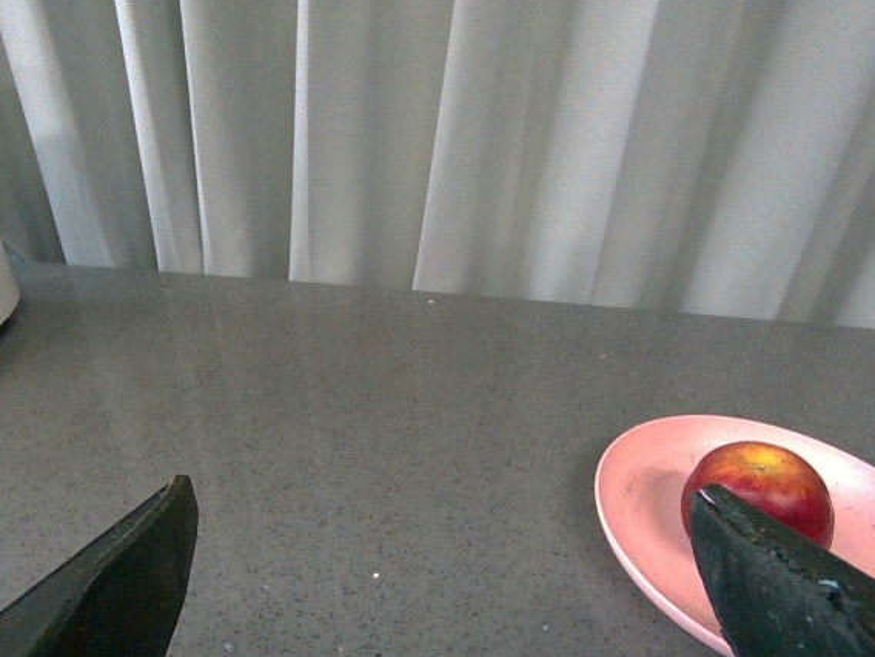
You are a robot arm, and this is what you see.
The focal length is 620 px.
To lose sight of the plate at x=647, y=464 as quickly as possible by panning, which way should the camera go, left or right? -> Left.
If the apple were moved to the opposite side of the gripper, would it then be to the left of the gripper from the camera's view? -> Yes.
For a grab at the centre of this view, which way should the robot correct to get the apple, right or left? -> Right.
